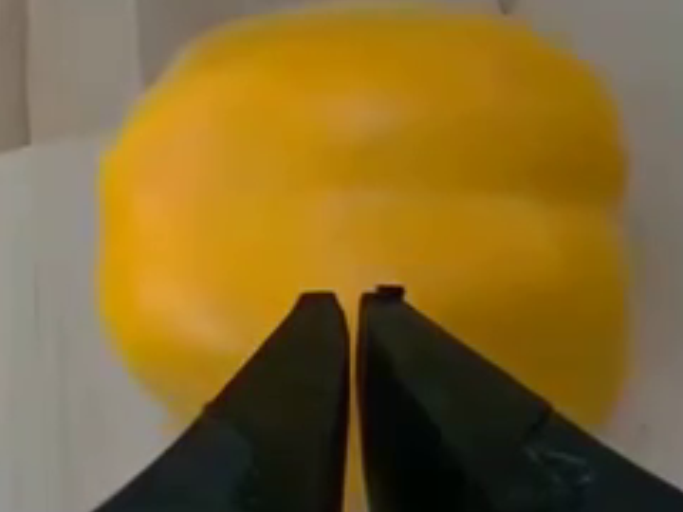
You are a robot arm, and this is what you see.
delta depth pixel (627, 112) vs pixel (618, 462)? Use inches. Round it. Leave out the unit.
5
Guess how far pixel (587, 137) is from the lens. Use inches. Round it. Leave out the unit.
5
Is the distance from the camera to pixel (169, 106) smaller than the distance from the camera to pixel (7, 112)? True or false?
True
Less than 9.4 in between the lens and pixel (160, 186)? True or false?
True
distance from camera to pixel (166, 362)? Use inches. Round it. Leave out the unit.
5
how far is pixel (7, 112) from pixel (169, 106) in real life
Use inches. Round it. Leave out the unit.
4
